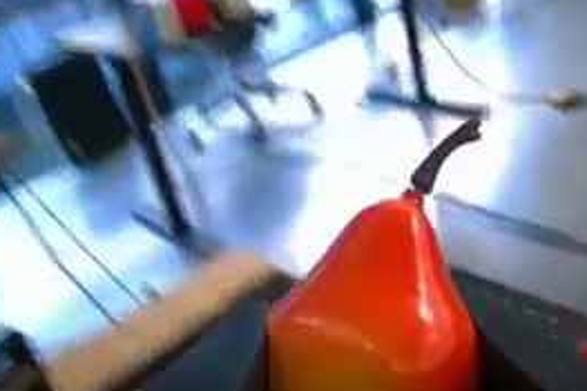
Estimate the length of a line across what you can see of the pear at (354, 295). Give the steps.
True span ≈ 2.4 cm
Edge pixels: (289, 295), (461, 297)
Apparent span = sqrt((461 - 289)^2 + (297 - 295)^2) = 172 px
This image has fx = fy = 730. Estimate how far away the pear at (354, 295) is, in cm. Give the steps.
Depth = focal length * true span / apparent span = 730 * 2.4 / 172 = 10.2 cm
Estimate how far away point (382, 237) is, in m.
0.103
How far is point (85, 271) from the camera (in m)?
2.669
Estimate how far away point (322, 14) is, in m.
4.241
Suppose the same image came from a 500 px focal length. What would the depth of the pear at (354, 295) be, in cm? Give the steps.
Depth = focal length * true span / apparent span = 500 * 2.4 / 172 = 7.0 cm
